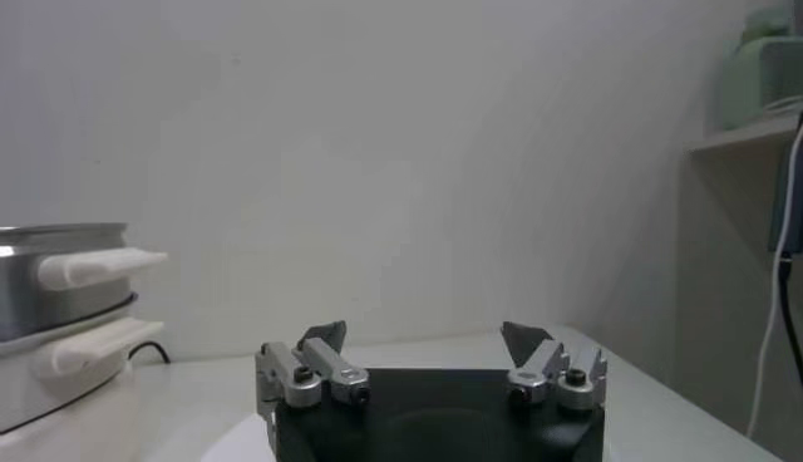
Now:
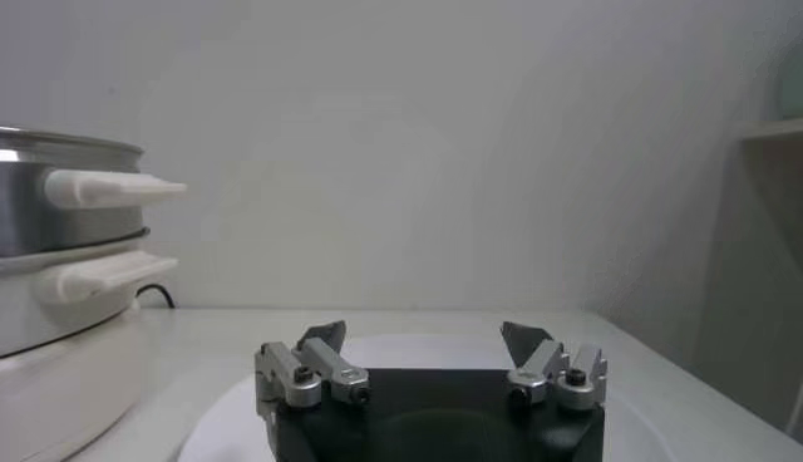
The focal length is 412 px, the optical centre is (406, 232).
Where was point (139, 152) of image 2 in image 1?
[124, 227]
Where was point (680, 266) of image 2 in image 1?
[651, 275]
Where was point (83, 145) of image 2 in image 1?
[71, 230]
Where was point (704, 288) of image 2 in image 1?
[676, 293]
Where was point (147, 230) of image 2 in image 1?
[135, 296]
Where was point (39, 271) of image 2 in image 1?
[35, 350]
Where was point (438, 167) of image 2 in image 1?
[410, 204]
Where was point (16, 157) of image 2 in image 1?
[12, 251]
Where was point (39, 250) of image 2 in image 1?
[35, 331]
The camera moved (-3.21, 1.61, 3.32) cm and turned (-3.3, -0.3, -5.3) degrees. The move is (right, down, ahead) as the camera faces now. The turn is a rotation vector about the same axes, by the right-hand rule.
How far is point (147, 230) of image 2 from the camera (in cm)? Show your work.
Match in image 1: (135, 296)
Lens distortion: small
With the camera's turn undone = (135, 296) rotated by (3.3, 0.3, 5.3) degrees = (136, 247)
Disparity in y = 247 − 230 = 17 px
Pixels from centre = 247 − 232 = 15 px
Depth = (focal length × move down − pixels from centre × move ahead) / disparity = (412 × 1.61 − 15 × 3.32) / 17 = (663.32 − 49.8) / 17 = 613.52 / 17 = 36.1 cm
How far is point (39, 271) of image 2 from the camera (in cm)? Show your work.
Match in image 1: (35, 350)
Lens distortion: small
With the camera's turn undone = (35, 350) rotated by (3.3, 0.3, 5.3) degrees = (35, 290)
Disparity in y = 290 − 271 = 19 px
Pixels from centre = 290 − 232 = 58 px
Depth = (focal length × move down − pixels from centre × move ahead) / disparity = (412 × 1.61 − 58 × 3.32) / 19 = (663.32 − 192.56) / 19 = 470.76 / 19 = 24.8 cm
